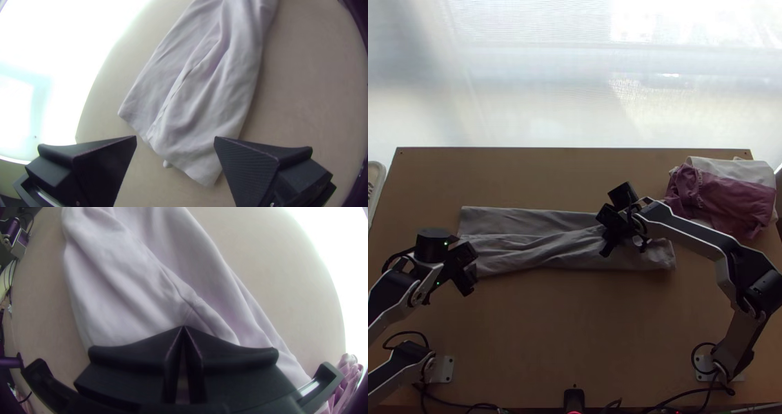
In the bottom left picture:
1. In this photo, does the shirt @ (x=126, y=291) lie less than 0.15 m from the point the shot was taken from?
yes
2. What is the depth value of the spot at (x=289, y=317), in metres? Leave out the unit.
0.122
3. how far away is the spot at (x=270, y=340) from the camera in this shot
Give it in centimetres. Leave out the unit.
10.8
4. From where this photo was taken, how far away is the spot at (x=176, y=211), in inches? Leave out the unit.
5.2
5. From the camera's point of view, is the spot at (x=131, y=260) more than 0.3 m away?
no
